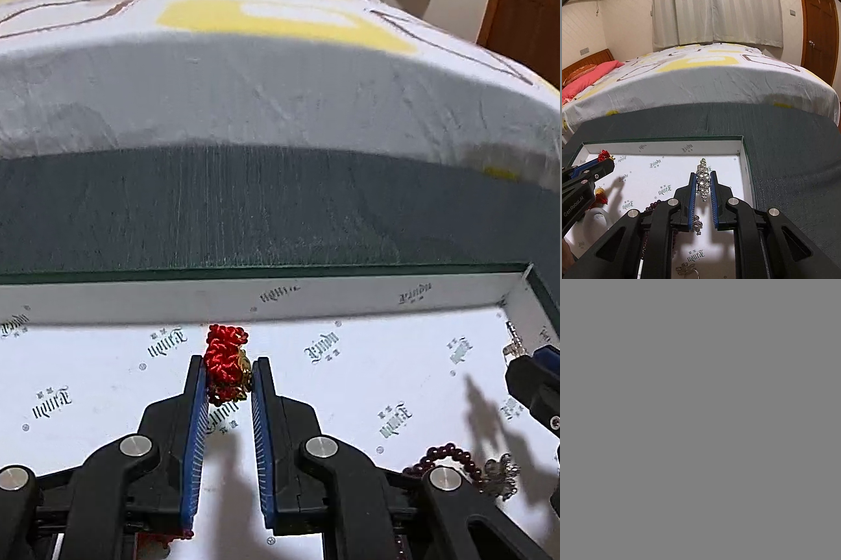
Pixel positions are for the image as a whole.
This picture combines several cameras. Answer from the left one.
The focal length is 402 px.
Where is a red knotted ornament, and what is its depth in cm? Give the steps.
Location: (226, 362)
Edges: (224, 325), (229, 403)
Apparent size = sqrt((229 - 224)^2 + (403 - 325)^2) = 78 px
Actual size: about 2.4 cm
Distance = focal length * actual size / apparent size = 402 * 2.4 / 78 = 12.4 cm
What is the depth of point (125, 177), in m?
0.290
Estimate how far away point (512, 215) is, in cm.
29.3
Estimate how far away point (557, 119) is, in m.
0.323
